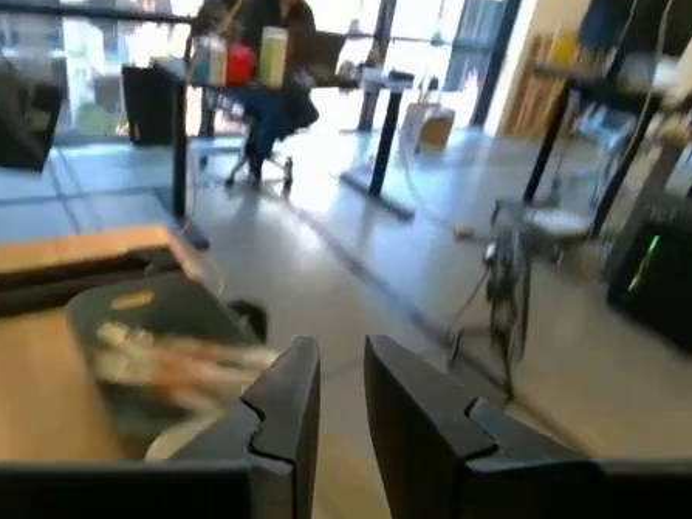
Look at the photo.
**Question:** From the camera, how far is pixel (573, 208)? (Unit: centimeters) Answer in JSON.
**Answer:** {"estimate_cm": 361.0}

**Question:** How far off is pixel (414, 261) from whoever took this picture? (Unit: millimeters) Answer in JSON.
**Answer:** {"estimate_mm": 2703}

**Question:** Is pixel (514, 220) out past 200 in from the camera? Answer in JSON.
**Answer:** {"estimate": false}

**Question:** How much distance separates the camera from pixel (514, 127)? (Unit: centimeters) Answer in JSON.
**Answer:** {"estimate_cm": 532.9}

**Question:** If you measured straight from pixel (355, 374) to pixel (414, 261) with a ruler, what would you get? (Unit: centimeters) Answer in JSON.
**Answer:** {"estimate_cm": 100.6}

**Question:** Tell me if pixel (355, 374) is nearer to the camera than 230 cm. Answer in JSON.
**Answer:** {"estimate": true}

